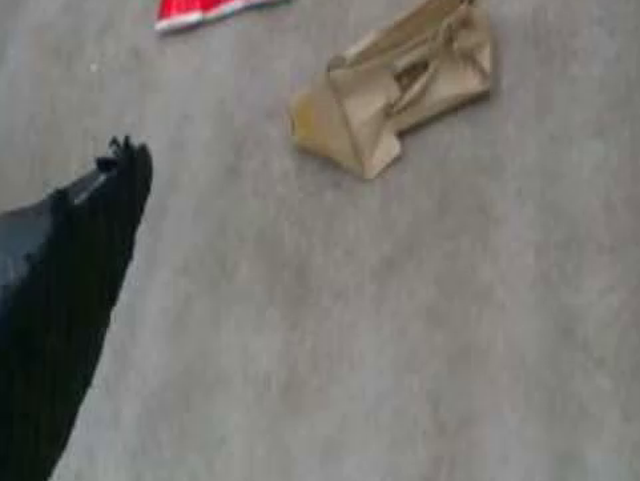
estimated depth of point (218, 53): 26.6 in.
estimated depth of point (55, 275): 3.7 in.
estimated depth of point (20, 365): 3.4 in.
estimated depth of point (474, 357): 17.4 in.
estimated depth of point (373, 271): 19.7 in.
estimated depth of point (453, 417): 17.0 in.
